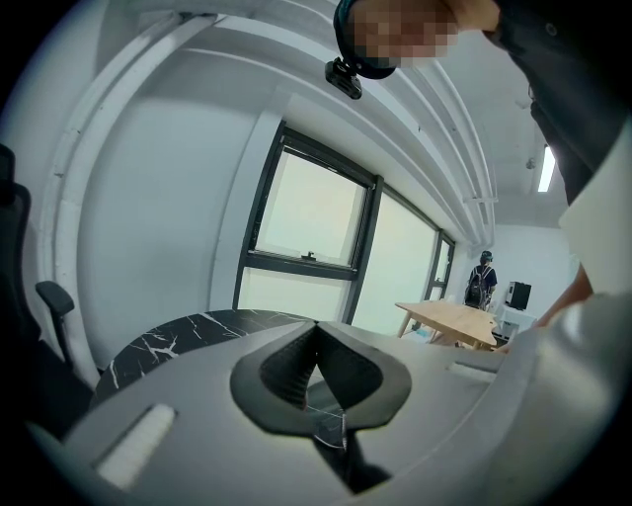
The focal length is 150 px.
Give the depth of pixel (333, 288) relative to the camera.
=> That's 120.1 cm.
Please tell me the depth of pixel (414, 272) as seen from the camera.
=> 174.4 cm.
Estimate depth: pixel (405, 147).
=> Looks like 95.8 cm.
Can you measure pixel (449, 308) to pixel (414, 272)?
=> Close to 68.5 cm.
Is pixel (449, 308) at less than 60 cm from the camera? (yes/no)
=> no
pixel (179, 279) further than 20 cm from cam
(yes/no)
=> yes
